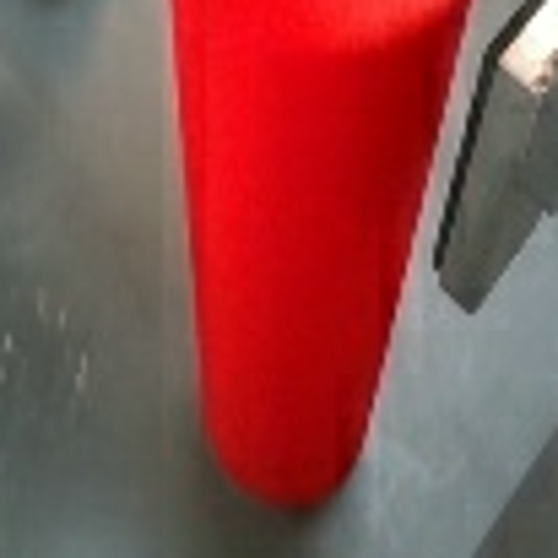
The depth of the spot at pixel (387, 441) is 252 mm.
Taking the spot at pixel (398, 105) as the reference, the spot at pixel (148, 121) is farther away by 165 mm.
The camera depth at the spot at pixel (316, 116) is 125 mm.
